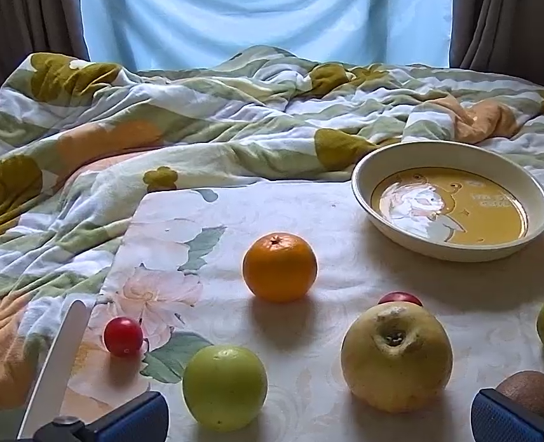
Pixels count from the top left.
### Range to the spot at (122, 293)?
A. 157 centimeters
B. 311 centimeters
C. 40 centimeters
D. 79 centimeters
C

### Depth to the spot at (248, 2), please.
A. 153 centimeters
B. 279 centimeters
A

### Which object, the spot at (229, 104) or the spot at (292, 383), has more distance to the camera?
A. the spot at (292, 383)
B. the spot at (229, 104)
B

